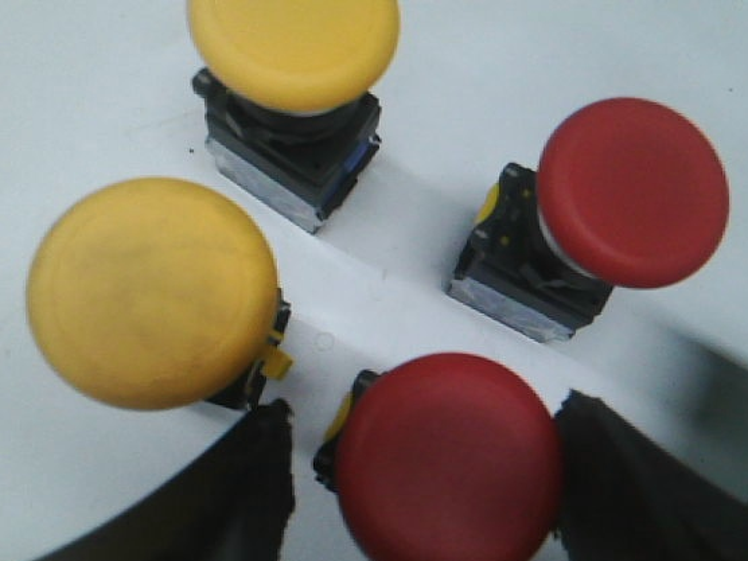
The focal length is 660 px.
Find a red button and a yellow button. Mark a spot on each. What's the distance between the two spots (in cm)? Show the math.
Red button: pixel (630, 178), depth ≈ 12.6 cm
Yellow button: pixel (152, 281), depth ≈ 10.7 cm
Offset in the image plane ≈ 8.5 cm
Depth offset = 12.6 - 10.7 = 1.9 cm
Distance = √(offset in the image plane² + depth offset²) = √(8.5² + 1.9²) = 8.7 cm
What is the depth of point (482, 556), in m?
0.106
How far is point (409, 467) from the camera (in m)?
0.107
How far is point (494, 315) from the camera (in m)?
0.190
